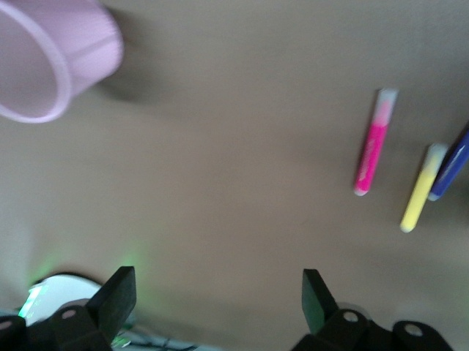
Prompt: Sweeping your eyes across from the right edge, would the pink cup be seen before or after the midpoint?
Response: after

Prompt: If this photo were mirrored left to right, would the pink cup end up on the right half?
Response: yes

